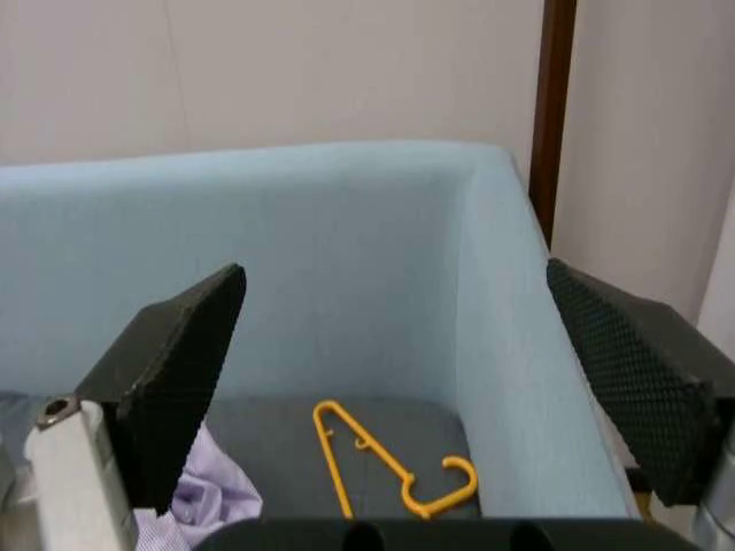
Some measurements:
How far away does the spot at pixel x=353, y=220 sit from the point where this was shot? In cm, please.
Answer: 69.7 centimetres
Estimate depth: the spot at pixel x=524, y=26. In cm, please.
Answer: 68.4 centimetres
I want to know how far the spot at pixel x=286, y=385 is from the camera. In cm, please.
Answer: 79.5 centimetres
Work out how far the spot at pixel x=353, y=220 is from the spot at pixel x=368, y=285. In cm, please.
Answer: 9.8 centimetres
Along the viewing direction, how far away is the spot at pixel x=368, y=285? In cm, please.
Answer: 72.0 centimetres
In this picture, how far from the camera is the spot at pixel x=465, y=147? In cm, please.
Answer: 69.2 centimetres
